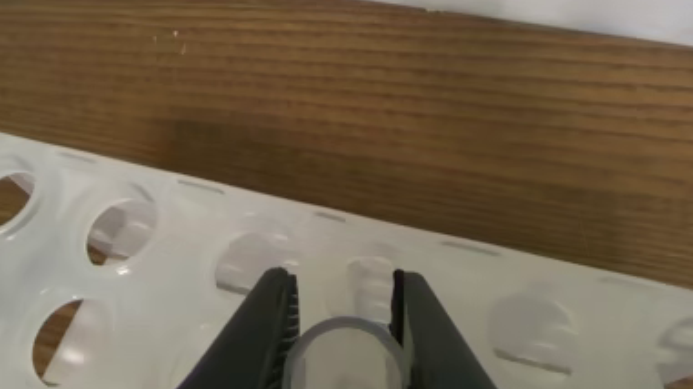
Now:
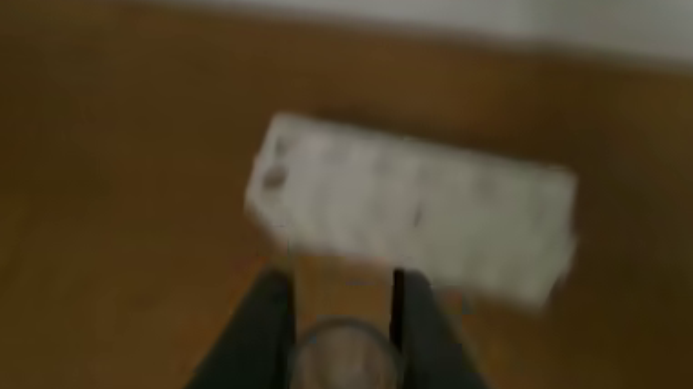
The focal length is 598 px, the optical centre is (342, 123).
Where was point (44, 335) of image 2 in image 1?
out of view
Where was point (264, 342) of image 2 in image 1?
on the gripper
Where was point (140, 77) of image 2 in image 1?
out of view
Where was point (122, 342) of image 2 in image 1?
out of view
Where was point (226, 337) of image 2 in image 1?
on the gripper
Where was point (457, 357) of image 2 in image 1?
on the gripper
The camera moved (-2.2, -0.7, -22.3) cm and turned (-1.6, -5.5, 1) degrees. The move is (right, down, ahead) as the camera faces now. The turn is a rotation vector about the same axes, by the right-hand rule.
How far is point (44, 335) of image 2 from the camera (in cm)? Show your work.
In image 1: out of view, so can't triangulate
Depth: about 42.7 cm
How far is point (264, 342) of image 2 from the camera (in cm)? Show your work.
In image 1: it moves with the camera, so can't triangulate
Depth: about 7.9 cm
